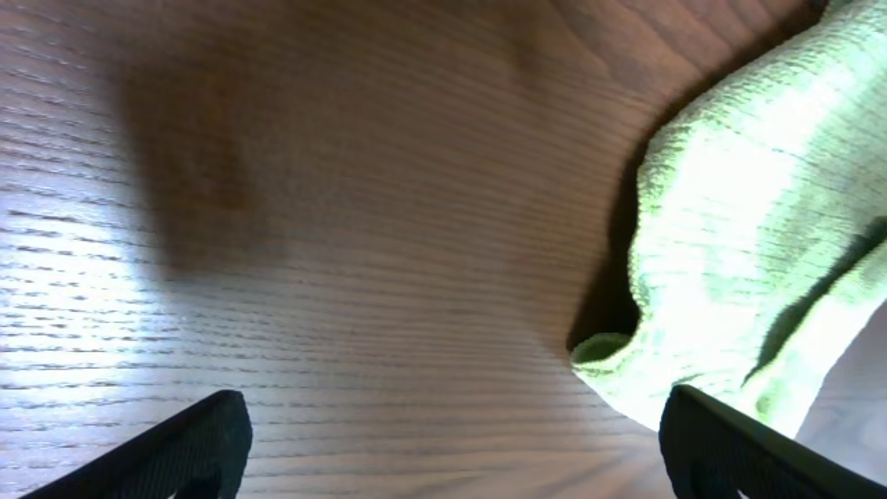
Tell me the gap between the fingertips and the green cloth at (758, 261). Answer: 224 mm
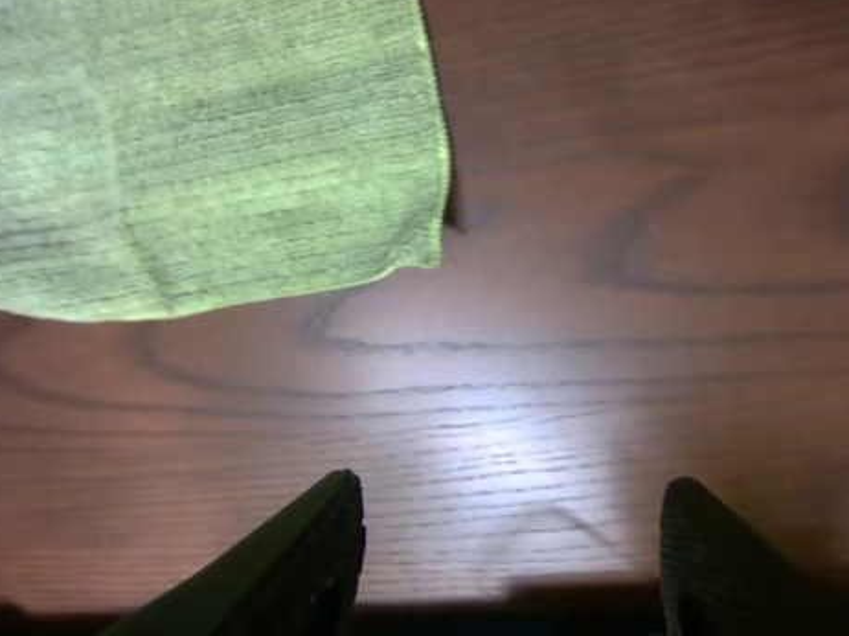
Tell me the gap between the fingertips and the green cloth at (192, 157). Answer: 240 mm
